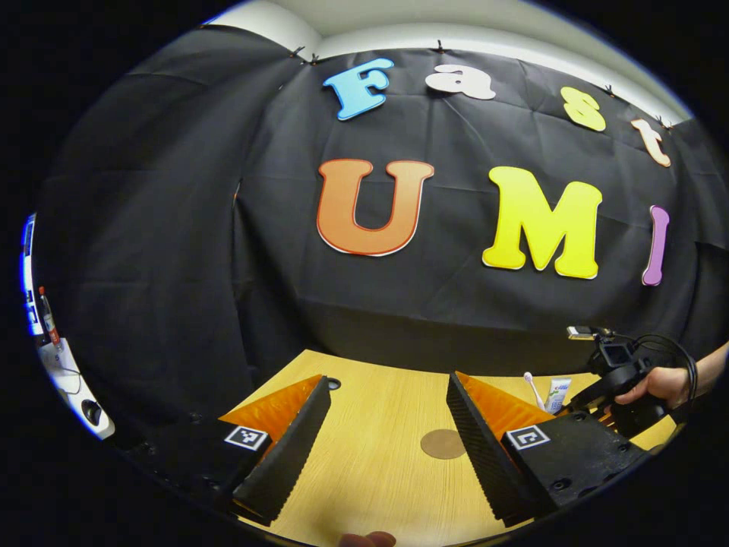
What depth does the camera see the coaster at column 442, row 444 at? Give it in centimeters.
Roughly 30.3 cm.
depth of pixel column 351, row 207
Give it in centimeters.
Close to 59.4 cm.
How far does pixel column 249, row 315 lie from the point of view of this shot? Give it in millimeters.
Around 667 mm.
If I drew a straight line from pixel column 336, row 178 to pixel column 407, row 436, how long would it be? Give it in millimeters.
About 682 mm apart.
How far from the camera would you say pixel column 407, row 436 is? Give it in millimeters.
I'd say 332 mm.
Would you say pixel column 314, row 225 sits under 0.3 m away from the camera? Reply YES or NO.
NO
